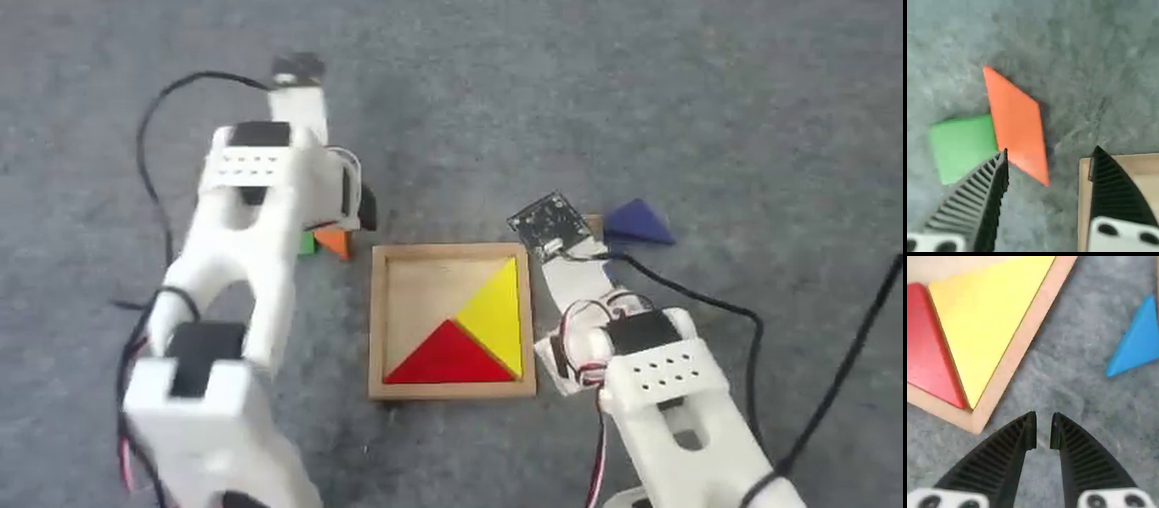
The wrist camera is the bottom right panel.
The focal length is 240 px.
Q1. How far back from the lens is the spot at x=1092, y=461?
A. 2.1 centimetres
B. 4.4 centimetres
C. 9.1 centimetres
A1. C

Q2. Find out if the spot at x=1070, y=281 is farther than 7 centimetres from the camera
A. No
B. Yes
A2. B

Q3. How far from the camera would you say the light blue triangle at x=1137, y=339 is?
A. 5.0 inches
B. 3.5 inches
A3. A

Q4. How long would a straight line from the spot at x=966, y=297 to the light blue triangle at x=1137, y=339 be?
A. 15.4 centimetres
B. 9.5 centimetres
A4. B

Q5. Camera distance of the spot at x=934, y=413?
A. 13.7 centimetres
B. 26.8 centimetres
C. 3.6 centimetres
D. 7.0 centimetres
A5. A

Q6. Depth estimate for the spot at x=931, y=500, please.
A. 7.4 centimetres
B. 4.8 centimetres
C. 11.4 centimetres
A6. A

